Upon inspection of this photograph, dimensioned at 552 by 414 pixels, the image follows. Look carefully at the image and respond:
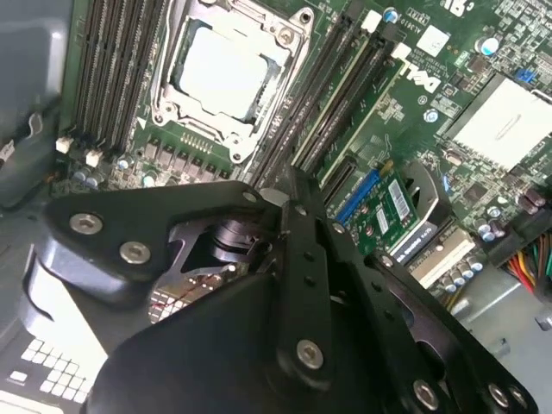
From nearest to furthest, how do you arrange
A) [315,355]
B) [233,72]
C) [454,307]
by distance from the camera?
[315,355] < [233,72] < [454,307]

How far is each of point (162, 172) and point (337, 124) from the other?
0.417 feet

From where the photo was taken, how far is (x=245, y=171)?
0.233 meters

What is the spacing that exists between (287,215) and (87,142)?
174 millimetres

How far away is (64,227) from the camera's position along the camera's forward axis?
0.070m

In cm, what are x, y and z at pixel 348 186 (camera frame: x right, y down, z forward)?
(5.1, -1.2, 23.7)

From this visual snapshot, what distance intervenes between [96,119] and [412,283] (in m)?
0.212

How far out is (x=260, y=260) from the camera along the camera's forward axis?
11.7 cm

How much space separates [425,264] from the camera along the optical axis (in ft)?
0.859

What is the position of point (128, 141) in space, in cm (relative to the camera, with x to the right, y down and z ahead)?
(-10.1, -4.3, 23.4)

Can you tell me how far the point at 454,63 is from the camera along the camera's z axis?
188 millimetres

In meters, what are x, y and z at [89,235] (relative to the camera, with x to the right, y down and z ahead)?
(-0.039, 0.007, 0.072)

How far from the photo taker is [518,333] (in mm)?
221

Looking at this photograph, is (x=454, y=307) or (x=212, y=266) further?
(x=454, y=307)

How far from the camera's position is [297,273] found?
87 millimetres

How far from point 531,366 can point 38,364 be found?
0.289 meters

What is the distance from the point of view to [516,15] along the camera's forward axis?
0.567 feet

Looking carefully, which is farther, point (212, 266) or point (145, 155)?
point (145, 155)

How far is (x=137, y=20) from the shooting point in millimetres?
189

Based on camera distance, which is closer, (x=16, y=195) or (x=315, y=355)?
(x=315, y=355)

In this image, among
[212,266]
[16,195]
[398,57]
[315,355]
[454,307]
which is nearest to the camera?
[315,355]

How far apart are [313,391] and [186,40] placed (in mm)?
187

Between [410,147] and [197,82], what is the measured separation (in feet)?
0.452
